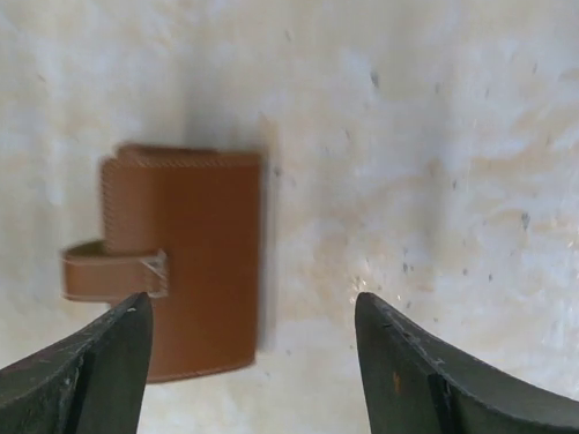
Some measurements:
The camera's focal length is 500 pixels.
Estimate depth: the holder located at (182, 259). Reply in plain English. The holder located at (182, 259) has a depth from the camera of 8.6 inches.
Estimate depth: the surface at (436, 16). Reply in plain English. The surface at (436, 16) has a depth from the camera of 8.1 inches.
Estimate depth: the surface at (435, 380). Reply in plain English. The surface at (435, 380) has a depth from the camera of 3.3 inches.
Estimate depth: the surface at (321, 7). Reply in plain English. The surface at (321, 7) has a depth from the camera of 8.6 inches.
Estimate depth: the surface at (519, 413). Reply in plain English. The surface at (519, 413) has a depth from the camera of 2.5 inches.
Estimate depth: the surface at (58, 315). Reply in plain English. The surface at (58, 315) has a depth from the camera of 11.9 inches.
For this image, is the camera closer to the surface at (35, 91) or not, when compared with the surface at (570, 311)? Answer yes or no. no
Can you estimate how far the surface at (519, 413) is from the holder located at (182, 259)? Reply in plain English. Measured in 3D, the distance from the holder located at (182, 259) to the surface at (519, 413) is 6.8 inches.
